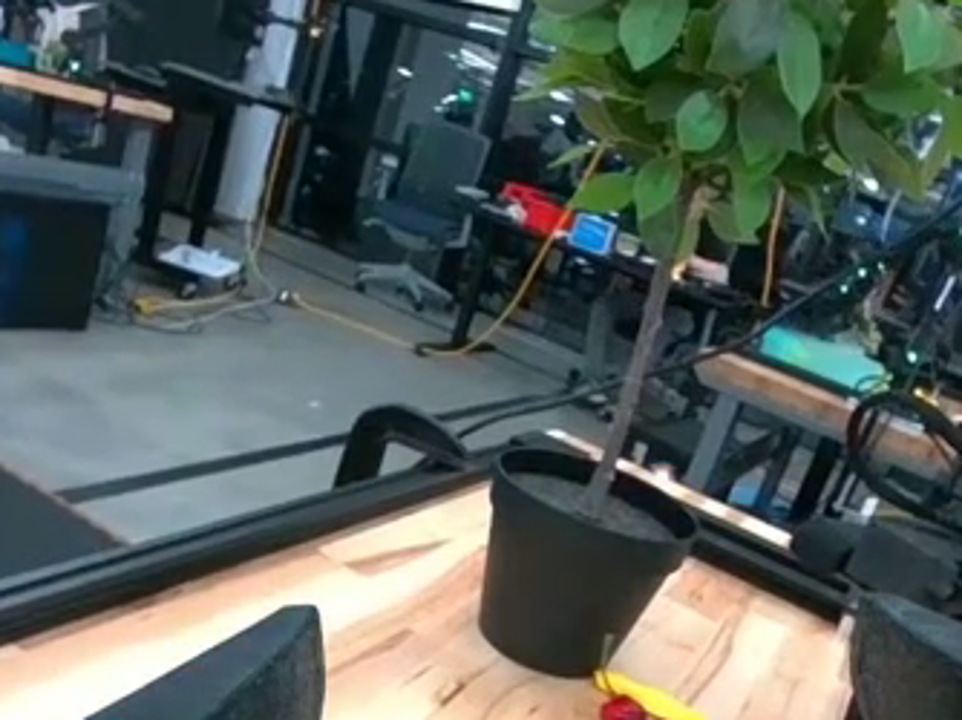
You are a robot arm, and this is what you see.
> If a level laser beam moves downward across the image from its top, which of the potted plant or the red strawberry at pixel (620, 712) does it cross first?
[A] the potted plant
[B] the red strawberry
A
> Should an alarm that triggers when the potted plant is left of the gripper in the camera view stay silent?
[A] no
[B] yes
B
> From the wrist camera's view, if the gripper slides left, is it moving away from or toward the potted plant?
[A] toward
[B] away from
B
